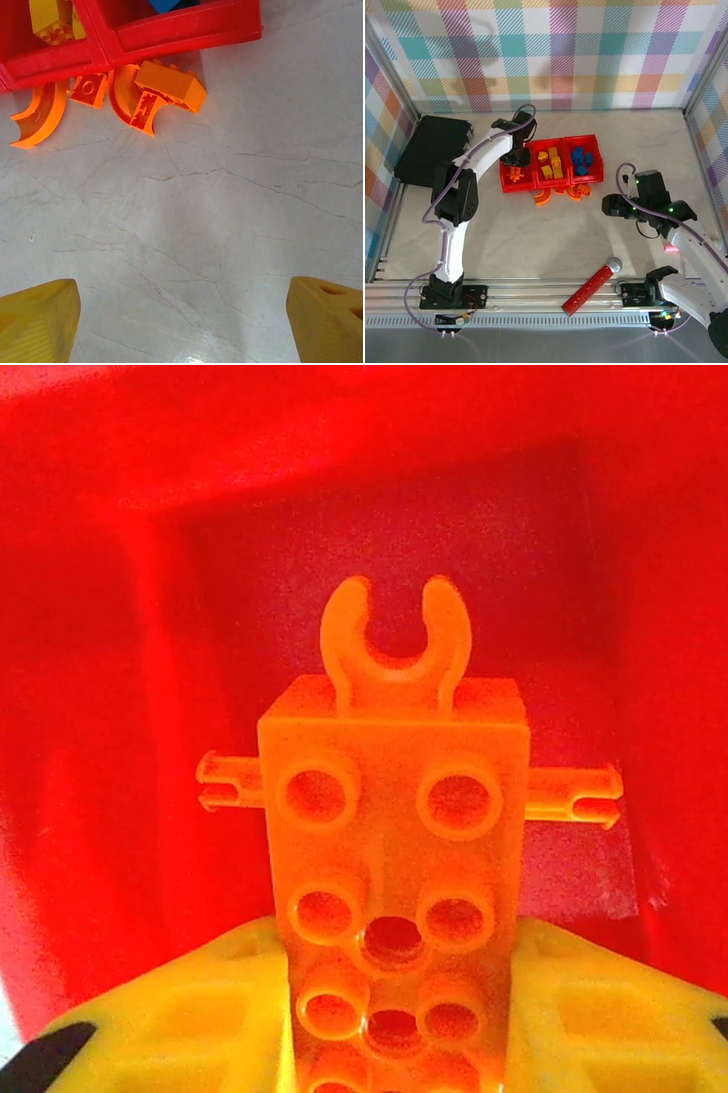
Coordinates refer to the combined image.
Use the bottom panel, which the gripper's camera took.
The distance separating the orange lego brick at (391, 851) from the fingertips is 2.8 cm.
